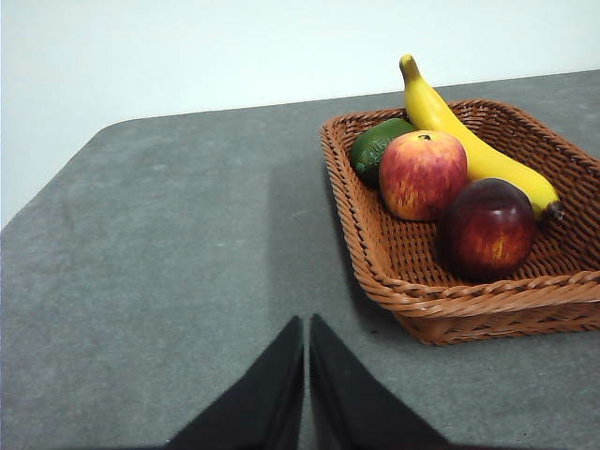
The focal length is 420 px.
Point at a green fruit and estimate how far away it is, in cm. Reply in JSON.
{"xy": [376, 146], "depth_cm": 38.6}
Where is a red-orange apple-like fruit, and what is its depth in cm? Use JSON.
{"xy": [422, 173], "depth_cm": 32.1}
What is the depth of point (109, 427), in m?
0.233
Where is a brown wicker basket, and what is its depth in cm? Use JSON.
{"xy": [442, 301], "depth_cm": 20.8}
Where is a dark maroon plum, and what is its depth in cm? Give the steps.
Pixel: (488, 229)
Edge pixels: (454, 199), (521, 266)
Apparent span = √((521 − 454)² + (266 − 199)²) = 95 px
True span ≈ 5.9 cm
Distance = focal length × true span ÷ apparent span = 420 × 5.9 ÷ 95 = 26.1 cm
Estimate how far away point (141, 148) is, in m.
0.593
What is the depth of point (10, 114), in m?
0.684
